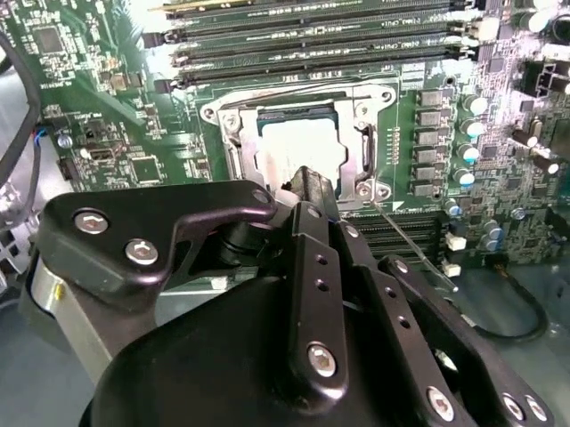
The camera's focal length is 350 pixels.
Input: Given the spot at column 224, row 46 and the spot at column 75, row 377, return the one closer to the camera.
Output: spot at column 224, row 46
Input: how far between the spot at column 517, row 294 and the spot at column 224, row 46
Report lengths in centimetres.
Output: 22.0
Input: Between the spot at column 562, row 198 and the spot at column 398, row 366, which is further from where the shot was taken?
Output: spot at column 562, row 198
